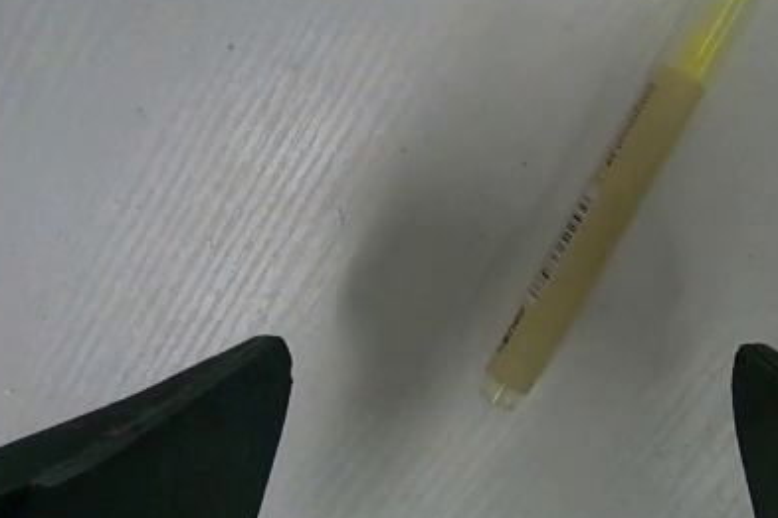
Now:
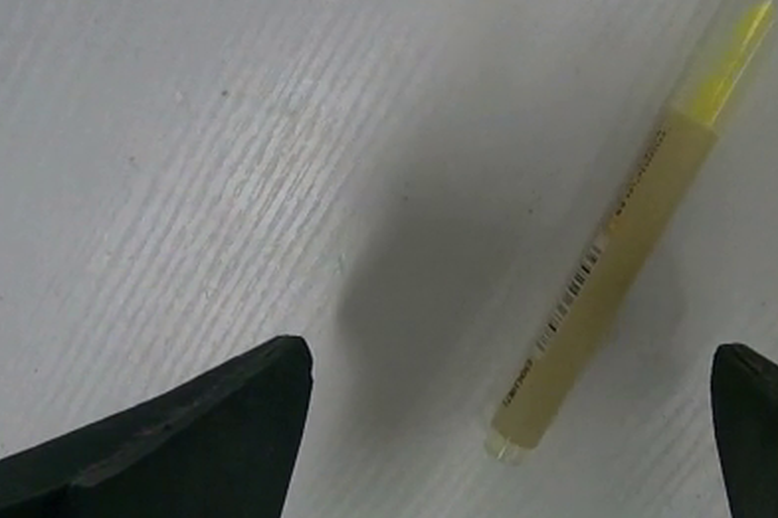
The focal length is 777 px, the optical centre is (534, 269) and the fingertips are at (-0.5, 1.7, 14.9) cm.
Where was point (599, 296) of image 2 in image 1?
[590, 244]
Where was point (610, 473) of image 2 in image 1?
[601, 421]
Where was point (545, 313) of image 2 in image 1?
[538, 260]
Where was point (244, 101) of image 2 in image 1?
[249, 55]
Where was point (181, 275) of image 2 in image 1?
[186, 224]
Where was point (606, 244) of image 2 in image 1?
[597, 193]
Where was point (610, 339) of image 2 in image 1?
[603, 286]
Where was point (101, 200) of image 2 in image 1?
[111, 150]
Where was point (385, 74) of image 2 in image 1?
[385, 30]
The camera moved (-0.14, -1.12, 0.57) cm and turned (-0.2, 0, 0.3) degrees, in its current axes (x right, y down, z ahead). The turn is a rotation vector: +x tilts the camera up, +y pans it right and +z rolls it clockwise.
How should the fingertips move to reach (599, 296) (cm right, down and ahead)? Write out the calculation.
Same point in image 1: (590, 244)
Lens distortion: small
With the camera's turn undone = (590, 244) rotated by (0.2, 0, -0.3) degrees = (590, 241)
Parallax in y = 241 - 296 = -55 px
Pixels from centre = 241 - 269 = -28 px
Depth = (focal length · move down - pixels from centre · move ahead) / parallax = (777 · (-1.12) - (-28) · 0.57) / (-55) = (-870.24 - (-15.96)) / (-55) = -854.28 / (-55) = 15.5 cm
Right of the camera = (x - centre x) · depth / focal length = (599 - 534) · 15.5 / 777 = 1.3 cm
Down from the camera = (y - centre y) · depth / focal length = (296 - 269) · 15.5 / 777 = 0.5 cm
Offset = (right, down, depth) - fingertips = (1.3, 0.5, 15.5) - (-0.5, 1.7, 14.9) = (1.8, -1.2, 0.6) cm
Would closing now pinch that exact spot? maybe
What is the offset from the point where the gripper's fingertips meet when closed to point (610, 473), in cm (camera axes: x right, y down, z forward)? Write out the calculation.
Same point in image 1: (601, 421)
Lens distortion: small
With the camera's turn undone = (601, 421) rotated by (0.2, 0, -0.3) degrees = (602, 418)
Parallax in y = 418 - 473 = -55 px
Pixels from centre = 418 - 269 = 149 px
Depth = (focal length · move down - pixels from centre · move ahead) / parallax = (777 · (-1.12) - 149 · 0.57) / (-55) = (-870.24 - 84.93) / (-55) = -955.17 / (-55) = 17.4 cm
Right of the camera = (x - centre x) · depth / focal length = (610 - 534) · 17.4 / 777 = 1.7 cm
Down from the camera = (y - centre y) · depth / focal length = (473 - 269) · 17.4 / 777 = 4.6 cm
Offset = (right, down, depth) - fingertips = (1.7, 4.6, 17.4) - (-0.5, 1.7, 14.9) = (2.2, 2.9, 2.5) cm
Would closing now pinch that exact spot? no
